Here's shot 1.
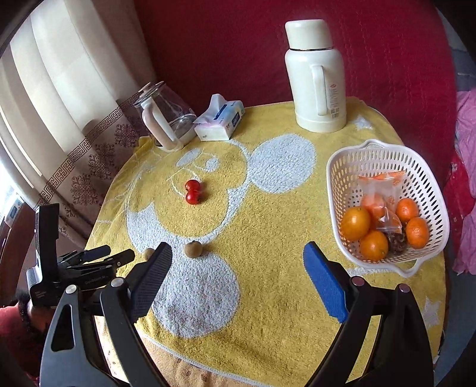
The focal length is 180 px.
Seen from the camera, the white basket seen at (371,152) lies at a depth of 204mm.
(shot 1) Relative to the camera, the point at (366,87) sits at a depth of 554mm.
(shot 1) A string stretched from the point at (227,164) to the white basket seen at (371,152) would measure 271mm.
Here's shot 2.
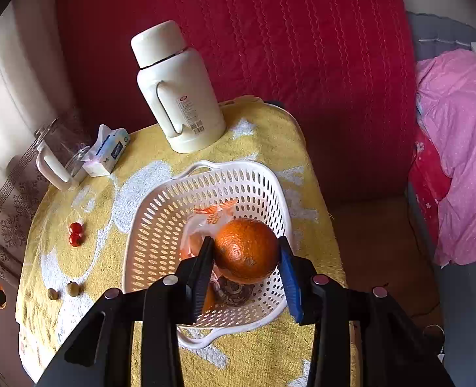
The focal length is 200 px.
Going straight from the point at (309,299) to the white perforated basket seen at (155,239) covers 200mm.
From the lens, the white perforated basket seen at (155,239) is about 222mm away.
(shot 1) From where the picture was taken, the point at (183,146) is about 489mm away.
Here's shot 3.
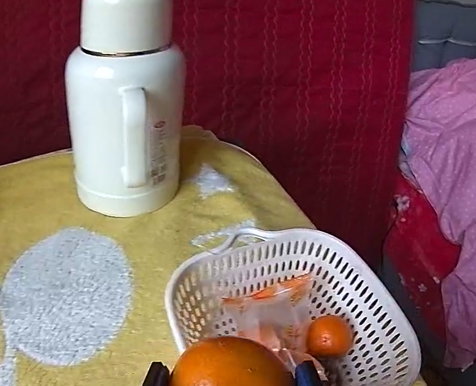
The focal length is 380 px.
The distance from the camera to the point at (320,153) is 1056mm.
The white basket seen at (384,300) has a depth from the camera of 276mm.
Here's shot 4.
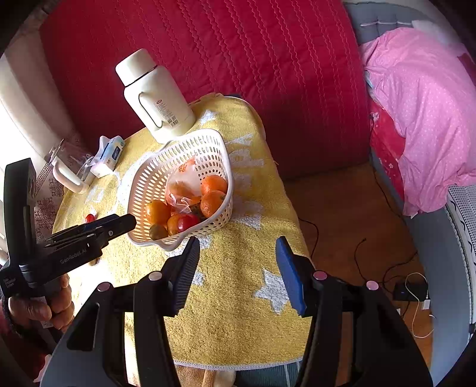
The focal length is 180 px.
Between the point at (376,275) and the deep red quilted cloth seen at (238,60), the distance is 1218mm.
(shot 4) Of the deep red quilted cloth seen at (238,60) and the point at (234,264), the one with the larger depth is the deep red quilted cloth seen at (238,60).
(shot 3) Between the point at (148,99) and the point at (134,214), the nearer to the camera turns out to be the point at (148,99).
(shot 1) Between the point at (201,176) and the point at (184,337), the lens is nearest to the point at (184,337).
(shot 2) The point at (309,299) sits 68mm from the camera.
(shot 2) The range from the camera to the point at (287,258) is 93mm.
